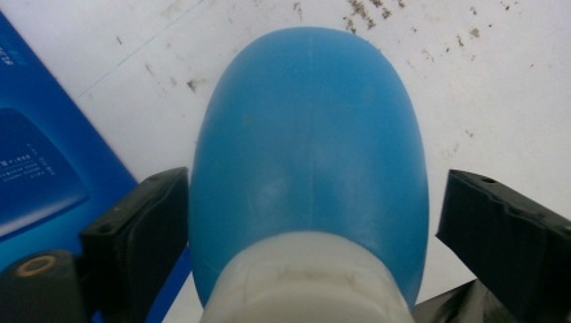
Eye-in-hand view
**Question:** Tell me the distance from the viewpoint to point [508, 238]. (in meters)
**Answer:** Approx. 0.072 m

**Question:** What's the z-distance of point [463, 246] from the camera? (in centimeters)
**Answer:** Approx. 8.8 cm

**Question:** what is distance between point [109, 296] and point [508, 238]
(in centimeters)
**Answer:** Approx. 9.4 cm

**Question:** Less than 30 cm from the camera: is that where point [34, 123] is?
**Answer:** Yes

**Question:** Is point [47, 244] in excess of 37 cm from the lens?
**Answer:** No

